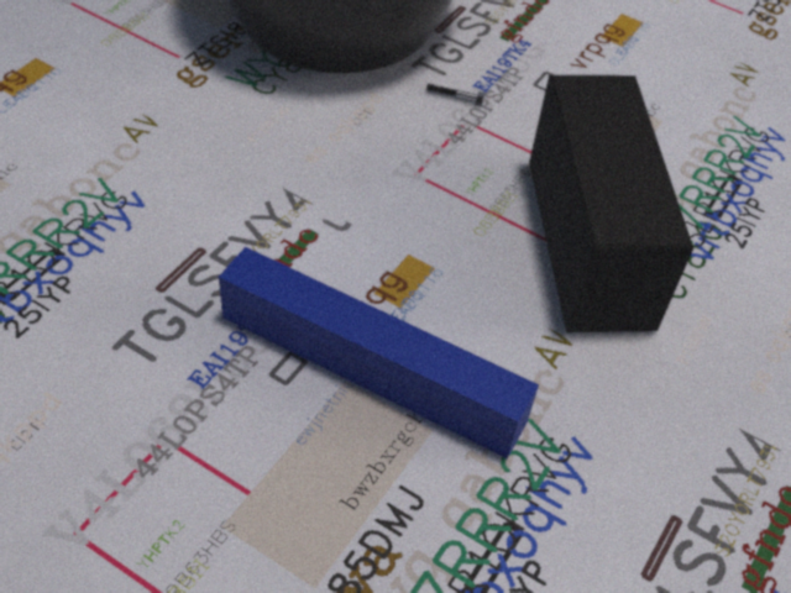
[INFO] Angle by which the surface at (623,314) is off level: 90°
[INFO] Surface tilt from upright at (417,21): 15°
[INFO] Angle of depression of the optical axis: 51°
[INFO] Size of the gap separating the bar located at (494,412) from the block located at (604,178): 1.5 inches
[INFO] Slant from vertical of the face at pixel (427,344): 90°
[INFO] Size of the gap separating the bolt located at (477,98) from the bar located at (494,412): 4.7 inches
